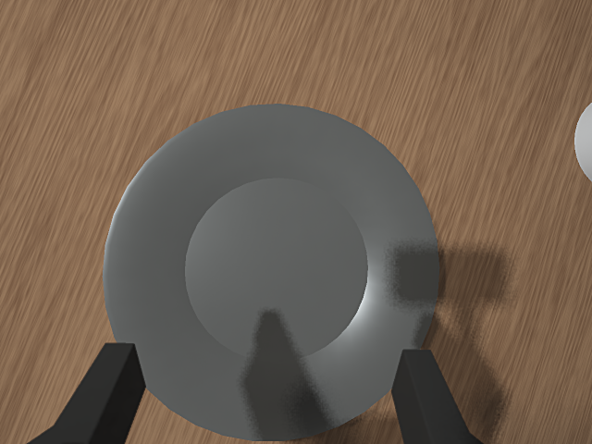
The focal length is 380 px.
The plate at [271, 271] is at a depth of 23.7 centimetres.
The distance from the camera to pixel [472, 278] is 26.0 centimetres.
In this image, the depth of pixel [320, 105] is roughly 24.7 centimetres.
The camera depth at pixel [155, 400] is 23.1 centimetres.
Comparing pixel [550, 326] and pixel [92, 23], the more distant object is pixel [550, 326].
